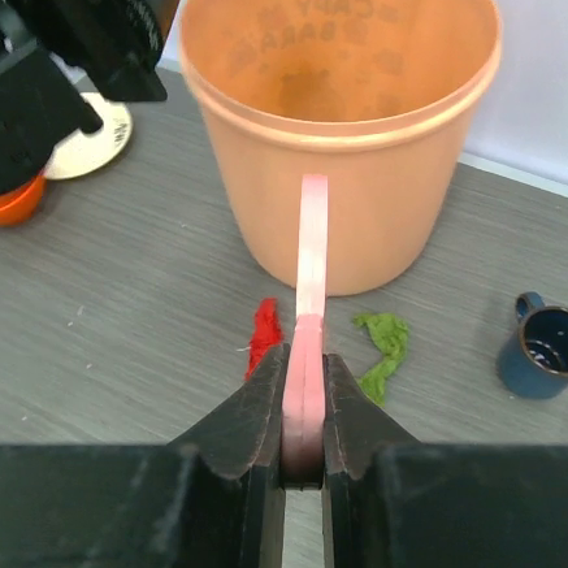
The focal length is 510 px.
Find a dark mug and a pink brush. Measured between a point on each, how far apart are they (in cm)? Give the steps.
Dark mug: at (550, 351), depth: about 47.0 cm
Pink brush: at (302, 462), depth: about 10.1 cm
Difference in the image plane: about 22.2 cm
Depth difference = 47.0 - 10.1 = 36.9 cm
Distance = sqrt(difference in the image plane^2 + depth difference^2) = sqrt(22.2^2 + 36.9^2) = 43.1 cm
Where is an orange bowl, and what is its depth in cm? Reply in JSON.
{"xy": [13, 208], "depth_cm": 54.0}
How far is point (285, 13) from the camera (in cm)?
46.3
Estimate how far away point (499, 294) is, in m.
0.527
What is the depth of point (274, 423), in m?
0.093
